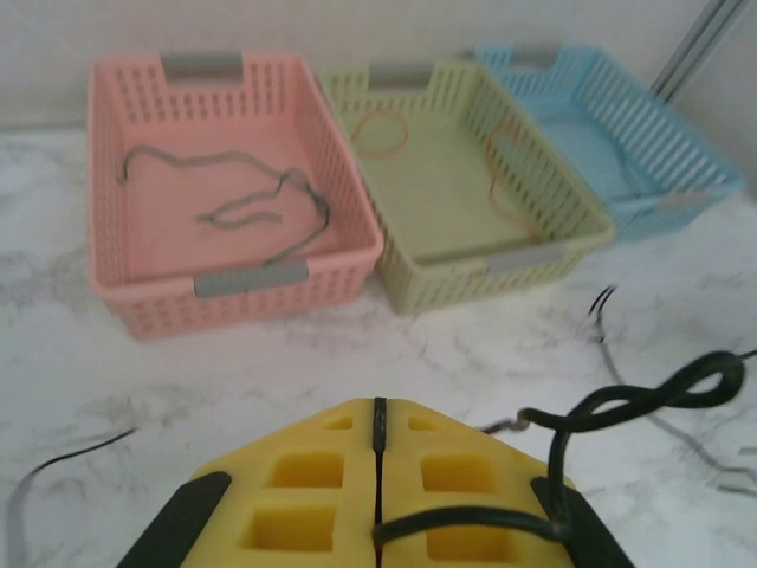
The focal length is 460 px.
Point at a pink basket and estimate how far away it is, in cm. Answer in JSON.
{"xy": [180, 99], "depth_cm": 49.4}
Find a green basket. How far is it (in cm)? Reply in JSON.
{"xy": [453, 251], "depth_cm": 48.0}
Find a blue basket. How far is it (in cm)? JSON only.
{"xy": [655, 174], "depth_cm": 59.1}
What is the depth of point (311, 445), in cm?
7.2
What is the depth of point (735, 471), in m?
0.390
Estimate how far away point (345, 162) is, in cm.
42.1
